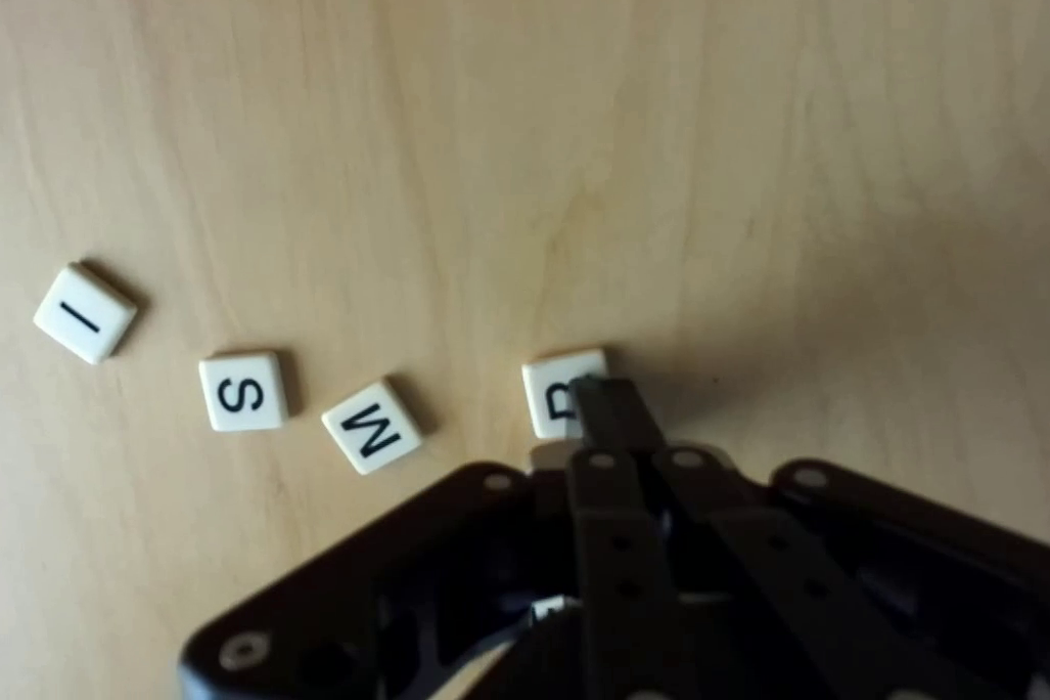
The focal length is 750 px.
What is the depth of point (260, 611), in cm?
9.2
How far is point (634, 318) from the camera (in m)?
0.167
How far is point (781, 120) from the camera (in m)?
0.152
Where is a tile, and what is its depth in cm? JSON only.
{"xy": [86, 312], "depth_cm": 17.5}
